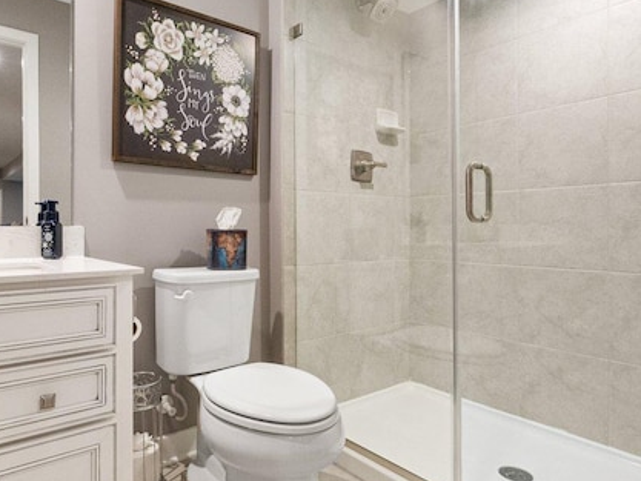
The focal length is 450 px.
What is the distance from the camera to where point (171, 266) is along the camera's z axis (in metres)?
1.75

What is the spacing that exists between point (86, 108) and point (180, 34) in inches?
19.0

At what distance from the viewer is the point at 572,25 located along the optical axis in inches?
76.2

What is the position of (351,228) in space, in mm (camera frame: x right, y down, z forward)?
(136, -59, 2193)

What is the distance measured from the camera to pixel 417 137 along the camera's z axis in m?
2.17

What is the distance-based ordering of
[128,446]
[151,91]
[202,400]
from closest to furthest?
[128,446], [202,400], [151,91]

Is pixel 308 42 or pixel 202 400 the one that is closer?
pixel 202 400

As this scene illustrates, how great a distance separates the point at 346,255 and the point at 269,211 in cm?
43

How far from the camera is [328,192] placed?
212 centimetres

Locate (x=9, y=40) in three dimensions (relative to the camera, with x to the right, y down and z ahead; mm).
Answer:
(-1013, -651, 1375)

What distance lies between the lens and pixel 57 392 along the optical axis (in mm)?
1001

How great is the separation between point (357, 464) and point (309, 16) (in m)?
1.91

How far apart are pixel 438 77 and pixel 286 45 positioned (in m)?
0.68

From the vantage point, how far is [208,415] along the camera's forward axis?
4.23 feet

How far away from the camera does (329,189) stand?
2.12 metres

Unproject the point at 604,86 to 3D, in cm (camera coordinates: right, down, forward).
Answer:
(108, -59, 186)

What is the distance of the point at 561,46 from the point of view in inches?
77.0

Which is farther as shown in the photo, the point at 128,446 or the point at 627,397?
the point at 627,397

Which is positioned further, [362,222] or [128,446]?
[362,222]

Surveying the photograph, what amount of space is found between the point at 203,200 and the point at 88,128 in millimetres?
515

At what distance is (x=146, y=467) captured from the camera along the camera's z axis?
155 centimetres

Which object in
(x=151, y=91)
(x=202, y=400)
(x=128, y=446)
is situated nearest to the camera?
(x=128, y=446)

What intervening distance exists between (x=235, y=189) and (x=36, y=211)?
787 millimetres
